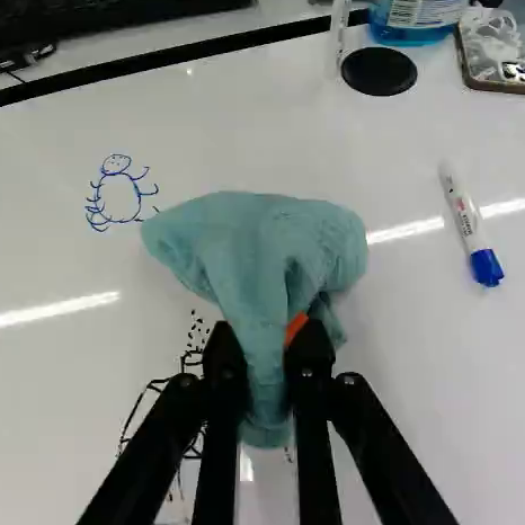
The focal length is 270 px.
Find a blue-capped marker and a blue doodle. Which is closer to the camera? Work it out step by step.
Blue-capped marker: at (488, 273), depth ~ 21.1 cm
Blue doodle: at (115, 165), depth ~ 28.9 cm
Depths: 21.1 < 28.9
Closer: blue-capped marker
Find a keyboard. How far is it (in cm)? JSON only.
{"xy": [41, 18], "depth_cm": 34.5}
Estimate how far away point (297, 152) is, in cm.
28.3
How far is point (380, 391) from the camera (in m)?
0.196
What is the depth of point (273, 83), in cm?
32.4
